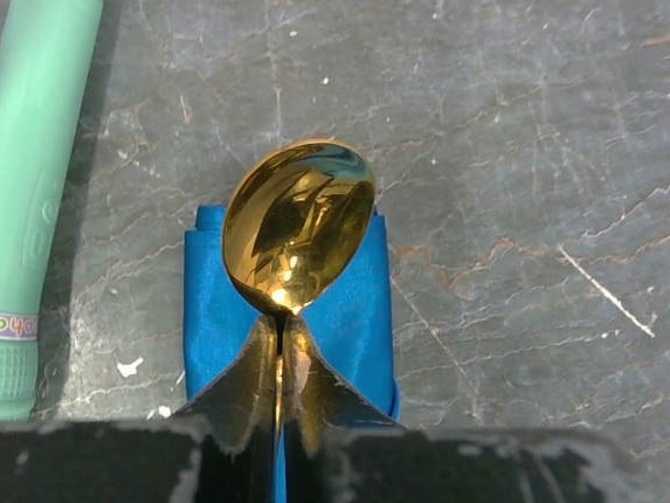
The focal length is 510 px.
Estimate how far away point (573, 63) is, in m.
0.251
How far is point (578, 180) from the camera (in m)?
0.249
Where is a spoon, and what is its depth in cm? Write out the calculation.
Position in the image: (302, 205)
Edges: (234, 283), (361, 156)
Apparent size = √((361 − 234)² + (283 − 156)²) = 180 px
True size ≈ 4.7 cm
Depth = focal length × true size / apparent size = 510 × 4.7 / 180 = 13.3 cm
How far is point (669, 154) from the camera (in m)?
0.257
